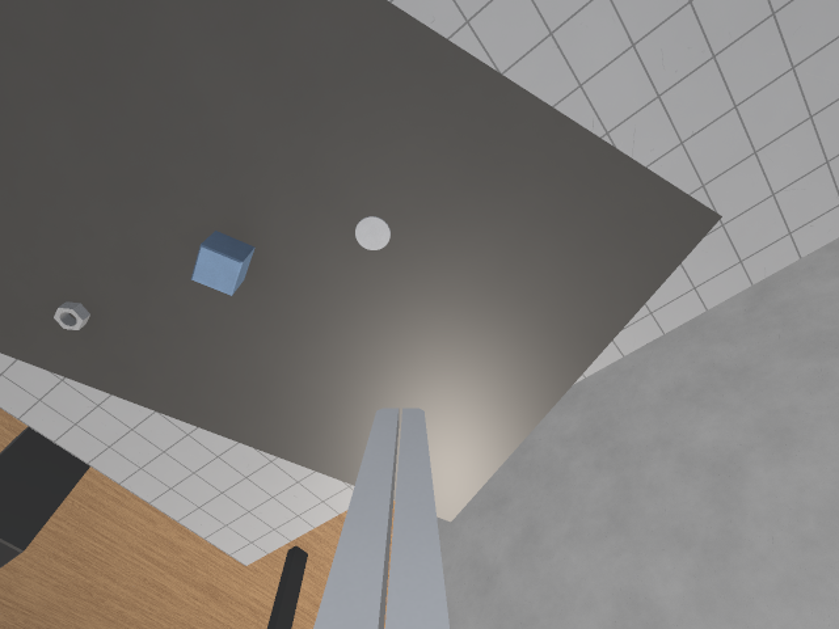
<question>Determine the axial distance between the fingertips and the coin at (372, 233). (in cm) Roughly is fine. Number only.</question>
<answer>25</answer>
<question>The point at (585, 12) — how much sideways and how much up or down to line up? (in cm) Roughly is fine. Number only. Count right and down as positive.</question>
<answer>10, -11</answer>
<question>Which side of the fingers is the coin at (372, 233) on, and how far over? (in cm) Roughly is fine. Number only. Count right as positive.</question>
<answer>-3</answer>
